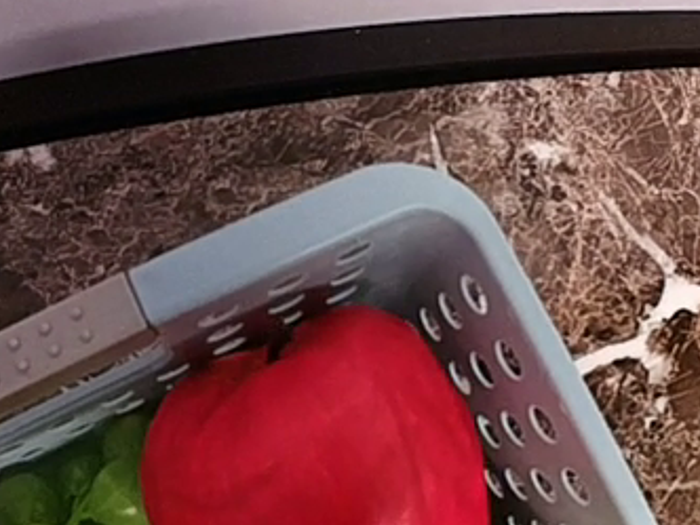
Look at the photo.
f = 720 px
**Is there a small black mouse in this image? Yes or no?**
no

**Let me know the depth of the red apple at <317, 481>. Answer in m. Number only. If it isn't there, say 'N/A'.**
0.126

